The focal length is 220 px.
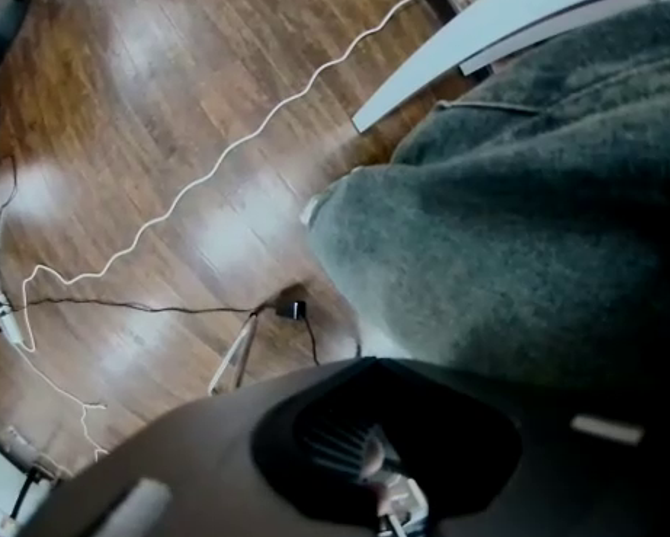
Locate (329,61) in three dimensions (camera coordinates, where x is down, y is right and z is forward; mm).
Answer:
(-700, -39, 572)

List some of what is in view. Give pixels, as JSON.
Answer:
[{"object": "brown wooden floor", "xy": [157, 173]}]

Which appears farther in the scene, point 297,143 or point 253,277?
point 253,277

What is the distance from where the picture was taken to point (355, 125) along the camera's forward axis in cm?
67.6

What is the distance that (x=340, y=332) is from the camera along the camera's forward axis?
38.25 inches

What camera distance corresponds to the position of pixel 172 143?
58.3 cm

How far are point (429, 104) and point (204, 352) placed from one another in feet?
4.551

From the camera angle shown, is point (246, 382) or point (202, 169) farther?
point (246, 382)

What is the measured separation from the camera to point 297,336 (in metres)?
0.930

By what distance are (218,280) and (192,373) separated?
0.507 m

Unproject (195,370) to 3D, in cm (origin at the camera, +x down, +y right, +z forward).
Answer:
(46.5, -64.1, 88.8)

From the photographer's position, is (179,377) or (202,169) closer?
(202,169)

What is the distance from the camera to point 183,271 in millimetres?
740

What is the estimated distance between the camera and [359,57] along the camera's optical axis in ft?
1.897

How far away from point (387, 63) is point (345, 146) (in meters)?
0.369

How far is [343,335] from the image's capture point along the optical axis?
98.1cm

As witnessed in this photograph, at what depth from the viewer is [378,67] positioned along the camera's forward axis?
602 mm

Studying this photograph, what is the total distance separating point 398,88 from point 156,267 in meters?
0.948
